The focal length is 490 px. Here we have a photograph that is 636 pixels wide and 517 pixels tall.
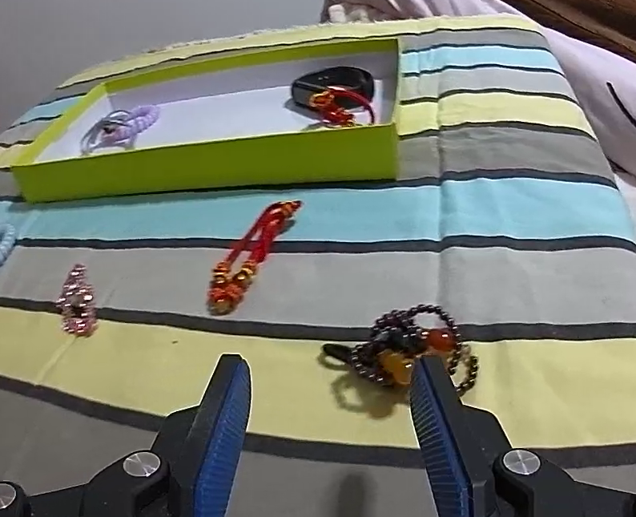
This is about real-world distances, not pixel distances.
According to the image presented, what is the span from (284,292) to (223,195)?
9.3 cm

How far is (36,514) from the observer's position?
6.7 cm

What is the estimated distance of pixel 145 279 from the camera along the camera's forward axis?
0.246 meters

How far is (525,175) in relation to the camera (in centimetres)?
24.6

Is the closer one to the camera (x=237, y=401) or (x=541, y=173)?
(x=237, y=401)

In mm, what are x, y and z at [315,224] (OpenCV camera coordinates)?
(-1, -18, 254)

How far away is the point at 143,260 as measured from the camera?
0.845 feet

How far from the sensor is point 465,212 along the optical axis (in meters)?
0.235

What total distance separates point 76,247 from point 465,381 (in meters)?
0.236

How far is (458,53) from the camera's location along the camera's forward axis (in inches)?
15.21

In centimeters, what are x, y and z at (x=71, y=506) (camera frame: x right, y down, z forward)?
(-4.3, 4.4, 7.1)

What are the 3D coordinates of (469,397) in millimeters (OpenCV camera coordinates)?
(53, 49, 164)

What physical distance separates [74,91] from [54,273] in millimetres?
369

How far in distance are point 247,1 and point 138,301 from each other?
132.6 centimetres

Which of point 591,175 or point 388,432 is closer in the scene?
point 388,432

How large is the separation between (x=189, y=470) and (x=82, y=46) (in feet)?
4.871

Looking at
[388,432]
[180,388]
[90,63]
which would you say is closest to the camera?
[388,432]

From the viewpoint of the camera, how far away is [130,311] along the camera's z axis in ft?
0.753

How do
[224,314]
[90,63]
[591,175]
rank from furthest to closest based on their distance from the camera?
[90,63]
[591,175]
[224,314]

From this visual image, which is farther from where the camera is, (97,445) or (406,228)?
(406,228)

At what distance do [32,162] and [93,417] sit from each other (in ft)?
0.700

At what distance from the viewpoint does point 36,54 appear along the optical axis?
119.6cm

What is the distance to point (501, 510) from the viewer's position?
2.79 inches
